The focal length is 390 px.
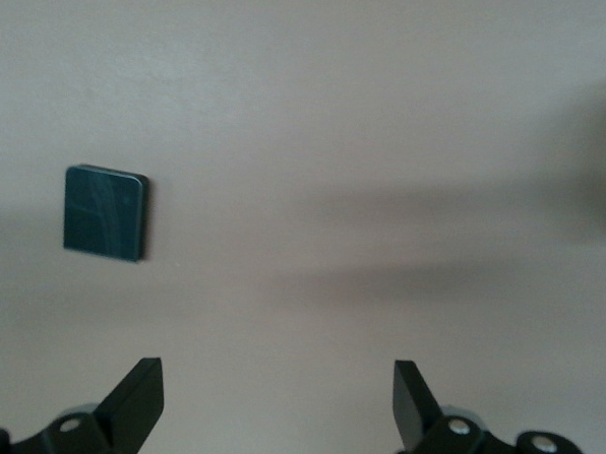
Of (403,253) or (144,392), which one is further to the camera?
(403,253)

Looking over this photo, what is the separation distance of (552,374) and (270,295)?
29.3 cm

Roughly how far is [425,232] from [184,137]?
0.24 meters

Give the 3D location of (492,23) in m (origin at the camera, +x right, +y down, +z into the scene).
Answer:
(0.159, -0.171, 0.325)

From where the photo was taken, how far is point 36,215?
38.1 cm

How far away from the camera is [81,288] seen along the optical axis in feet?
1.29

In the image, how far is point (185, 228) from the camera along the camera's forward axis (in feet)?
1.24

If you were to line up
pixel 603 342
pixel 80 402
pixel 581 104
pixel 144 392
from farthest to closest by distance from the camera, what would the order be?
pixel 80 402, pixel 603 342, pixel 581 104, pixel 144 392

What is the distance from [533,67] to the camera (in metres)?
0.33

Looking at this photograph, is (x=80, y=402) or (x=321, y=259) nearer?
(x=321, y=259)

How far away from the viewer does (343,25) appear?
33.2 centimetres

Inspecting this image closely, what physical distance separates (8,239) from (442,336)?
1.440ft

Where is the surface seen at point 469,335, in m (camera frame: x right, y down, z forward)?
(0.164, 0.107, 0.384)

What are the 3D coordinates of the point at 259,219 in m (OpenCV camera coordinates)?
(-0.040, -0.007, 0.371)

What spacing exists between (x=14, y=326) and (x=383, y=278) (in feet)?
1.25

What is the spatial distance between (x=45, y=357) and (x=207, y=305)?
18.7 centimetres

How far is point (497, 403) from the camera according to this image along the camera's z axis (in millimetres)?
397

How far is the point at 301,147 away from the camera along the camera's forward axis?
355 mm

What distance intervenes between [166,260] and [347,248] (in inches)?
6.92

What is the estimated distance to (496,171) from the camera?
0.35 metres

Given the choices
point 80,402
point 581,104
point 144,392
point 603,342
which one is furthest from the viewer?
point 80,402

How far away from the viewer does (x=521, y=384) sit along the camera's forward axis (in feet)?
1.28

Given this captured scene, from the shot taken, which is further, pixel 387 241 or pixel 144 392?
pixel 387 241
